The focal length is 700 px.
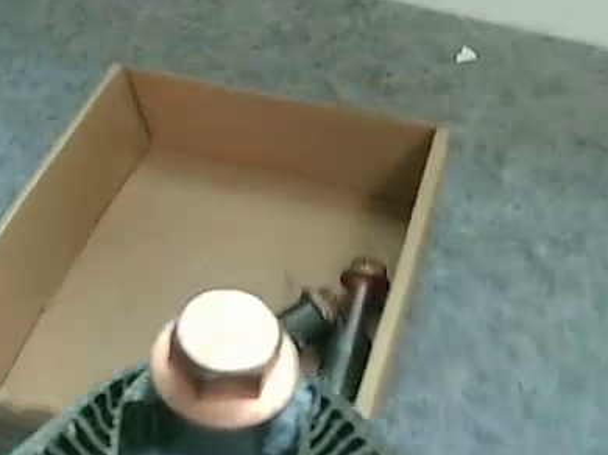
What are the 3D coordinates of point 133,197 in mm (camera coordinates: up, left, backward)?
(14, 80, -327)

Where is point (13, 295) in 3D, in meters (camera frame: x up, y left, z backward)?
(-0.026, 0.113, -0.267)

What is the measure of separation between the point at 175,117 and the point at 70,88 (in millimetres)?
94

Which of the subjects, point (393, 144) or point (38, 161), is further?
point (38, 161)

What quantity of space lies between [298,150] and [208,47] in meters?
0.118

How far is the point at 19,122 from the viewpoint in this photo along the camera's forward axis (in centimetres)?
36.7

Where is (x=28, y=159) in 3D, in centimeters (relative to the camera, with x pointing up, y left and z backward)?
(3.5, 14.0, -35.0)

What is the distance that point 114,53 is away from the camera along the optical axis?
396 mm

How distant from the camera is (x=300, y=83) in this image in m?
0.373

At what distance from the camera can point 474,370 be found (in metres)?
0.269

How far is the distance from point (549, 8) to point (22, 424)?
0.319 meters

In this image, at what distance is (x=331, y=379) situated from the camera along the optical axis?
0.251 meters

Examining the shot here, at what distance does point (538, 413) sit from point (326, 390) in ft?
0.553

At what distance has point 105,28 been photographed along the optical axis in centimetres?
41.1

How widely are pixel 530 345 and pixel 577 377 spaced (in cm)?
2.0

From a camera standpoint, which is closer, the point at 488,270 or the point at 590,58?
the point at 488,270

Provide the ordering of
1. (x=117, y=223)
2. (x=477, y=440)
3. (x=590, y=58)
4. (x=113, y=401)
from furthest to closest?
(x=590, y=58)
(x=117, y=223)
(x=477, y=440)
(x=113, y=401)

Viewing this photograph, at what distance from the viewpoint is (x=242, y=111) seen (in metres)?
0.306

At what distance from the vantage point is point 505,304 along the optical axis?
0.937 ft

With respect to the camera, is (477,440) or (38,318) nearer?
(477,440)

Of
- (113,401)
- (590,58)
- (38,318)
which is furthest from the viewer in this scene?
(590,58)

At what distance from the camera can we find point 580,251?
299mm

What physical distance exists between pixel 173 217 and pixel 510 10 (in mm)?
211
